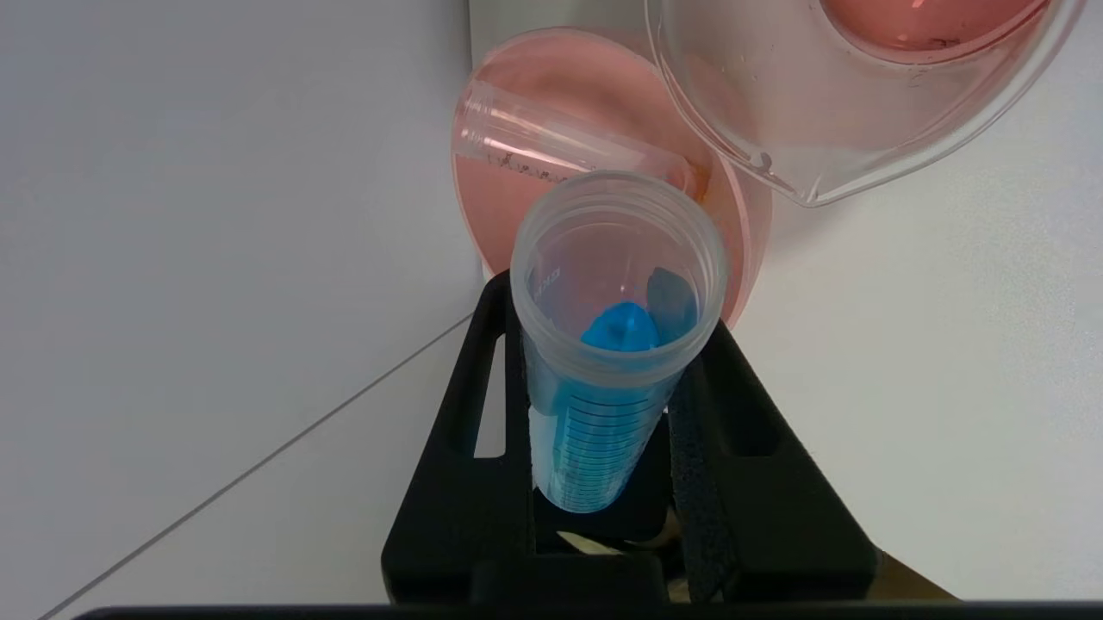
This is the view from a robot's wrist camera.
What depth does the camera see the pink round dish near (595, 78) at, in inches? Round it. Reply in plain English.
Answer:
The pink round dish near (595, 78) sits 10 inches from the camera.
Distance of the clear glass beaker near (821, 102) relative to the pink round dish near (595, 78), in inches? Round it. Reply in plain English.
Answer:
The direct distance between the pink round dish near (595, 78) and the clear glass beaker near (821, 102) works out to 4 inches.
